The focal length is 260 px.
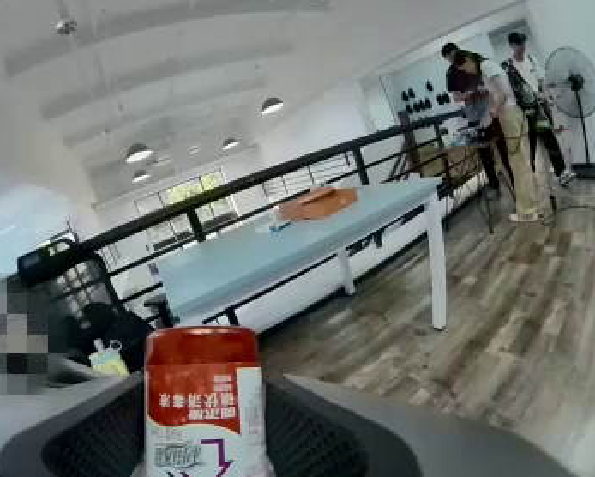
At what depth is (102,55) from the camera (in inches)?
92.30

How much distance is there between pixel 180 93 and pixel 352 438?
513.6cm

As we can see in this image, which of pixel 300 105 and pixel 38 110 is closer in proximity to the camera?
pixel 38 110

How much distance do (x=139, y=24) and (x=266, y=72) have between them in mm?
2645

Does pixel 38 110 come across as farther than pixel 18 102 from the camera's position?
Yes

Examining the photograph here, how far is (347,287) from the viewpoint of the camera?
1.856m

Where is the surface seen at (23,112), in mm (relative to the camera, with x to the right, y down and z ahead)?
(-3583, -1879, 2033)

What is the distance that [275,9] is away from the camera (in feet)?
11.120

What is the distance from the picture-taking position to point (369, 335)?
141.5cm

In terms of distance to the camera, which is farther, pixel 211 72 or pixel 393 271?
pixel 211 72

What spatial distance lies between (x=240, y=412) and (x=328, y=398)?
0.095 ft

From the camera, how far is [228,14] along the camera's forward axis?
3056 mm

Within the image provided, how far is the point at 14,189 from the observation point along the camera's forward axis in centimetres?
250.1

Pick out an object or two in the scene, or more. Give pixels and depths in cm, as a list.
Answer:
- bottle [206, 464]: 6.2 cm

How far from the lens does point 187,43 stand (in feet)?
10.320

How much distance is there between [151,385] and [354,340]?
147.3cm

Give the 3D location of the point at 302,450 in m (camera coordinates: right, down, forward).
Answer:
(0.006, 0.064, 0.068)

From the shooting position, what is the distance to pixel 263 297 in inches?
76.46
